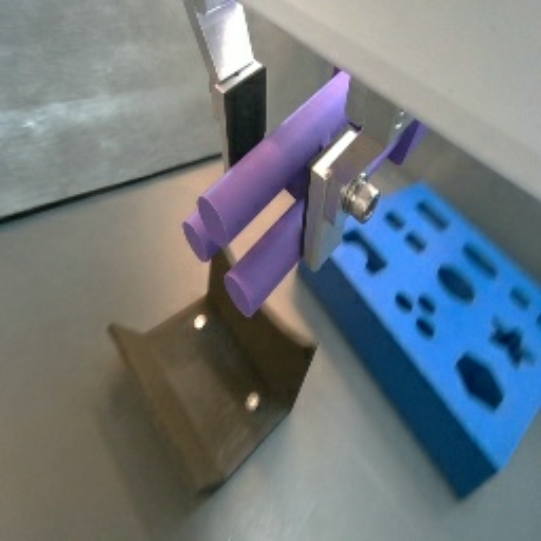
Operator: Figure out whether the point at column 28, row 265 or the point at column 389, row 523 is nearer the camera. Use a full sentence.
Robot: From the camera's viewpoint, the closer of the point at column 389, row 523 and the point at column 28, row 265 is the point at column 389, row 523.
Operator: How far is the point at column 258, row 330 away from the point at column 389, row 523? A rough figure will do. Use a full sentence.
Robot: Taking depth into account, the point at column 258, row 330 and the point at column 389, row 523 are 0.15m apart.
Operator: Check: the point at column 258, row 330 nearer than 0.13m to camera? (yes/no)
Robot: No.
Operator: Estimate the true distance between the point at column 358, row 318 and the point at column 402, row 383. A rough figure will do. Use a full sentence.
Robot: The distance of the point at column 358, row 318 from the point at column 402, row 383 is about 0.06m.
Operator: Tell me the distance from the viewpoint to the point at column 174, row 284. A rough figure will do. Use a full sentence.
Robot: The point at column 174, row 284 has a depth from the camera of 0.34m.
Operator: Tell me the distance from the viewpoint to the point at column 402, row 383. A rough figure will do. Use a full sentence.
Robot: The point at column 402, row 383 sits 0.30m from the camera.
